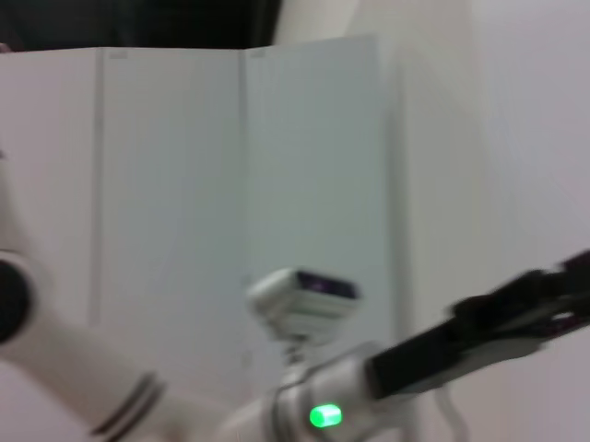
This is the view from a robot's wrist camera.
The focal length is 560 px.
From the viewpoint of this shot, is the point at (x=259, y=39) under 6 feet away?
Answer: No
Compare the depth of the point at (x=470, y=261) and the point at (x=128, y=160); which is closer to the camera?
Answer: The point at (x=470, y=261)
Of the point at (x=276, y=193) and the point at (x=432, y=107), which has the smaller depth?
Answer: The point at (x=432, y=107)
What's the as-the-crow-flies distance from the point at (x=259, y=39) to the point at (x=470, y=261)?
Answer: Approx. 8.1 feet
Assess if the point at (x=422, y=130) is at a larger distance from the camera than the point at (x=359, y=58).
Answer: No
